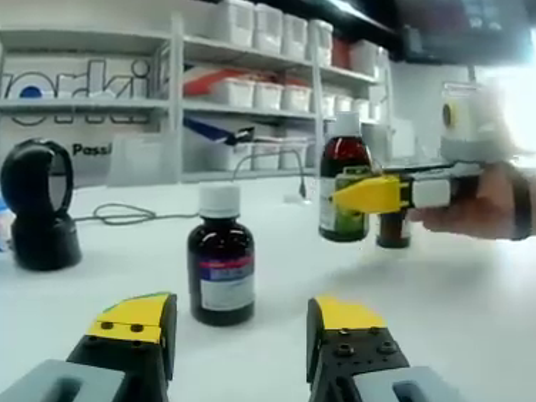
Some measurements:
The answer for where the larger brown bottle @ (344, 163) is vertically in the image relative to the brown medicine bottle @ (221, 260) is up.
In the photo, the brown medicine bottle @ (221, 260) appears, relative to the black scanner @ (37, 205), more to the right.
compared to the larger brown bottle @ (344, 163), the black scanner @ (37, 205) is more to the left in this shot.
